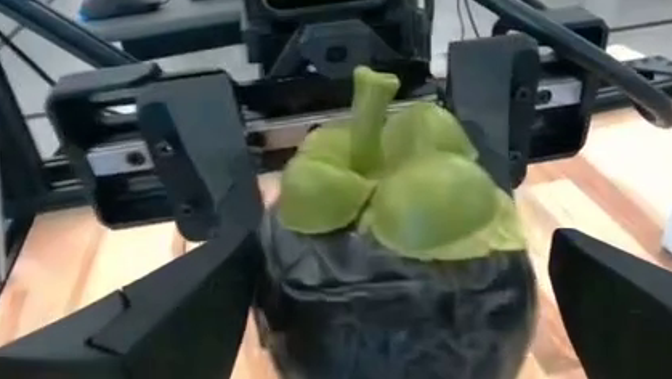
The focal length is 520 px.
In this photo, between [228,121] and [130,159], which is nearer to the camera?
[228,121]

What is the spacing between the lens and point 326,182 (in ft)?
0.30

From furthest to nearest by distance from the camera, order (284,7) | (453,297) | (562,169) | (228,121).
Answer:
(562,169)
(284,7)
(228,121)
(453,297)

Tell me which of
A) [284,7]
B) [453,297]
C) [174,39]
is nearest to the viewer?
[453,297]

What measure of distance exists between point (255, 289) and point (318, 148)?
0.03 meters

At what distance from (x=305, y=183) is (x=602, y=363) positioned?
0.06 meters

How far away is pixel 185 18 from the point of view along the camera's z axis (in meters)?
0.79

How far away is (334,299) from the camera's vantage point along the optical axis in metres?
0.09

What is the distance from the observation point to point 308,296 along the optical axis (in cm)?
9.0

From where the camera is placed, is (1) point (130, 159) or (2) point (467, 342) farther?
(1) point (130, 159)

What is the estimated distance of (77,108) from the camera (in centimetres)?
16.6

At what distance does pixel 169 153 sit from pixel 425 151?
3.69 inches

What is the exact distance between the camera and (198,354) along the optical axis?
8.1 cm

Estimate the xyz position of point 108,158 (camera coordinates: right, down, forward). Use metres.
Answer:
(-0.074, -0.010, 0.172)

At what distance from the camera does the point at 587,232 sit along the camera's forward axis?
0.42 meters

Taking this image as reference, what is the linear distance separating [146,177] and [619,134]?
509mm

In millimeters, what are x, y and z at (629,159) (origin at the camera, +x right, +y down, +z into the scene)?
(286, -29, 497)

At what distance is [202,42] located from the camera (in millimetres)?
812

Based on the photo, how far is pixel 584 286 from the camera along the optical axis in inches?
3.63

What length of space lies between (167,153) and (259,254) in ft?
0.23

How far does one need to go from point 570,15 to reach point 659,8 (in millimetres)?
3877

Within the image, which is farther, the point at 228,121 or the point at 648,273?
the point at 228,121

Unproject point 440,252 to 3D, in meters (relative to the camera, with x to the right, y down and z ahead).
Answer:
(0.017, 0.010, 0.086)
